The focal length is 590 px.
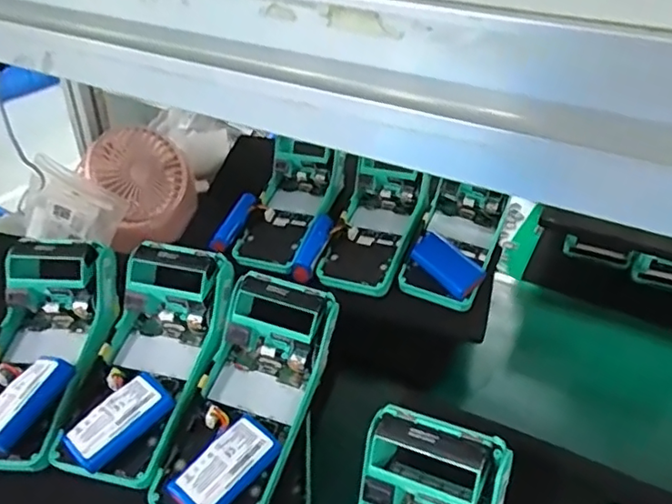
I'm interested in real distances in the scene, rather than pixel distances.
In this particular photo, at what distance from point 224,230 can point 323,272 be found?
12.6 cm

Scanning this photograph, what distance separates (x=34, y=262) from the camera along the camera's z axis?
48.1 cm

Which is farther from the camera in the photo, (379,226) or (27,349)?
(379,226)

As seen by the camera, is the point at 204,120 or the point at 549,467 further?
the point at 204,120

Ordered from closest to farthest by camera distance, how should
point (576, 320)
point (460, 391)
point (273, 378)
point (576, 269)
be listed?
point (273, 378) → point (460, 391) → point (576, 320) → point (576, 269)

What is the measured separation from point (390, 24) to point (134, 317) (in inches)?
15.35

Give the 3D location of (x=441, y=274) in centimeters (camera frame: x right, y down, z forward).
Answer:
(10.0, 2.1, 55.6)

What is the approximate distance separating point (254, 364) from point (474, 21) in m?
0.362

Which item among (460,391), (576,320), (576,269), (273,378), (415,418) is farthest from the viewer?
(576,269)

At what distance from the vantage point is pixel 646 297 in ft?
2.181

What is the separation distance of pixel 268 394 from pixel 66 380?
143 mm

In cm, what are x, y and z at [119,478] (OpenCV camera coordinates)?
(-14.0, 14.6, 38.3)

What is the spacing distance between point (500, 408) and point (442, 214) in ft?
0.680

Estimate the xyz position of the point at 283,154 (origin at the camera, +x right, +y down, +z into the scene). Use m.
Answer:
(-0.060, -0.112, 0.676)

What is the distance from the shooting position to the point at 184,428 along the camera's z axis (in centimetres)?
40.7

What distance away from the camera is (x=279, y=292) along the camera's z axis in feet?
1.399

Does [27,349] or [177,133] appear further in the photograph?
[177,133]

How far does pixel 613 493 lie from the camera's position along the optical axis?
0.339m

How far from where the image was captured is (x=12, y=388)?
407mm

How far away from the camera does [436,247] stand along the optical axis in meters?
0.574

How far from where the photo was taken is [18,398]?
405 mm

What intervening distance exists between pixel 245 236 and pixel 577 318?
1.218ft

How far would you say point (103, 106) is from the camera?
95.5 cm
